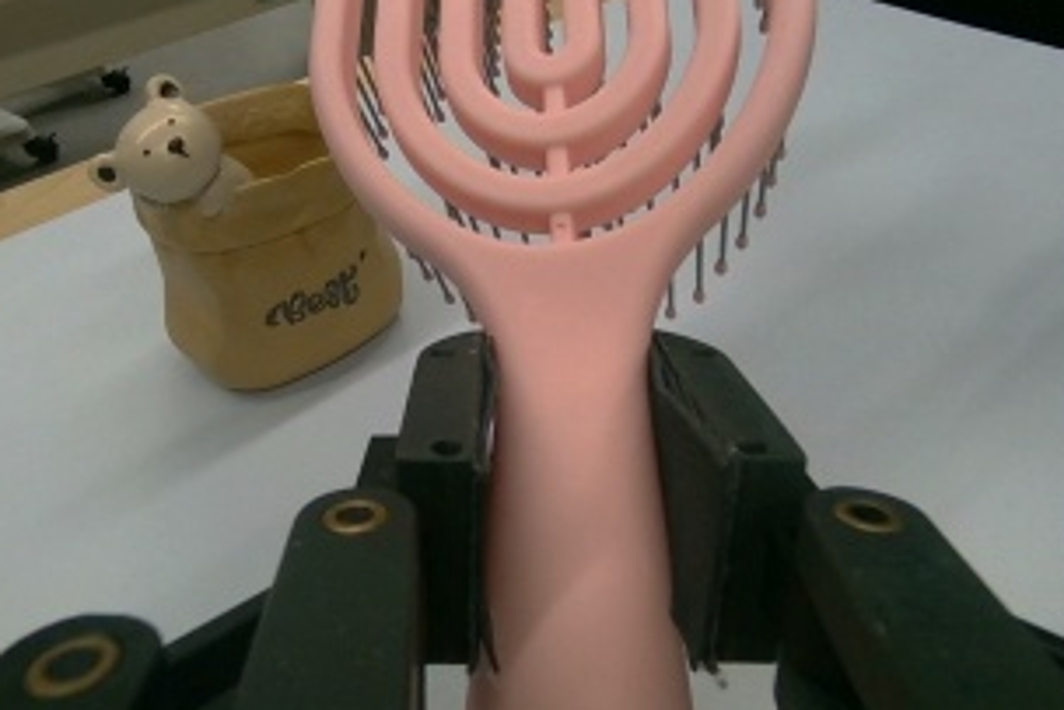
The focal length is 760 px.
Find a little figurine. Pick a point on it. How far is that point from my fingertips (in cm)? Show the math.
Where the fingertips would meet: pixel (552, 403), depth ~ 11.4 cm
Little figurine: pixel (169, 162), depth ~ 19.9 cm
Forward = object depth - fingertip depth = 19.9 - 11.4 = 8.5 cm
Right of the fingertips ~ -9.3 cm
Down from the fingertips ~ -5.8 cm
Straight-line distance = sqrt(forward**2 + right**2 + down**2) = sqrt(8.5**2 + (-9.3)**2 + (-5.8)**2) = 13.9 cm
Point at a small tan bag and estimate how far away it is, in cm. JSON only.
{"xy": [278, 257], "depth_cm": 23.3}
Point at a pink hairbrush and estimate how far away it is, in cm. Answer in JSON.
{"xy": [572, 152], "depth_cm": 9.8}
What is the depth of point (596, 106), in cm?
9.5
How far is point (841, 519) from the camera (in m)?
0.06
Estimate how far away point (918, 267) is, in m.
0.29
